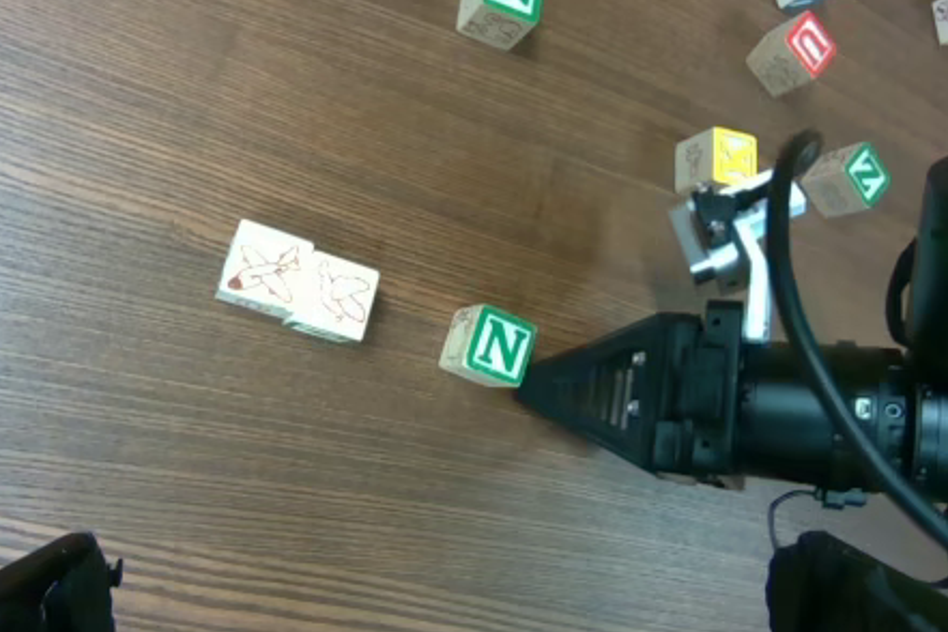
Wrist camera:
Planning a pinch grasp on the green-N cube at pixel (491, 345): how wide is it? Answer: 38 millimeters
